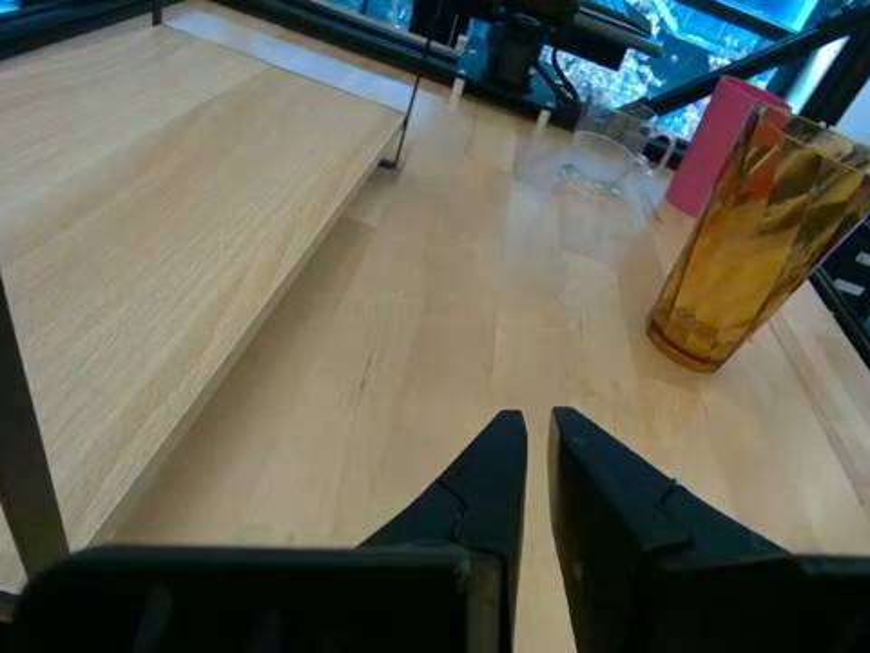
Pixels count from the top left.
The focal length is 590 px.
1. how far is the amber tumbler @ (802,182) off the gripper centerline, left or right?
A. left 16.3 centimeters
B. right 16.3 centimeters
B
2. How far in front of the end effector tip, along its axis, is the amber tumbler @ (802,182)?
A. 14.8 centimeters
B. 23.2 centimeters
B
